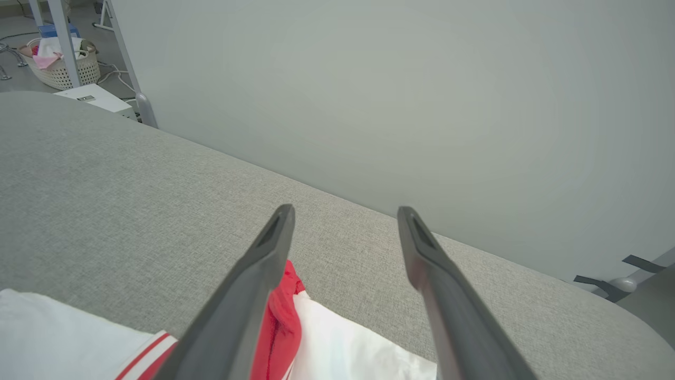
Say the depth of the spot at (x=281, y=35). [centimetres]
About 42.9 cm from the camera.
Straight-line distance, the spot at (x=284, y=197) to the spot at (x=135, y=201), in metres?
roughly 0.153 m
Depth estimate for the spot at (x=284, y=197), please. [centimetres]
Looks like 31.2 cm.
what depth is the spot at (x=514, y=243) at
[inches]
It's 19.3 in away.
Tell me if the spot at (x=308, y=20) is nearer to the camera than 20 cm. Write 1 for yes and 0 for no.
0
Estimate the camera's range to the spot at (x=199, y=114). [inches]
24.9 in, roughly.
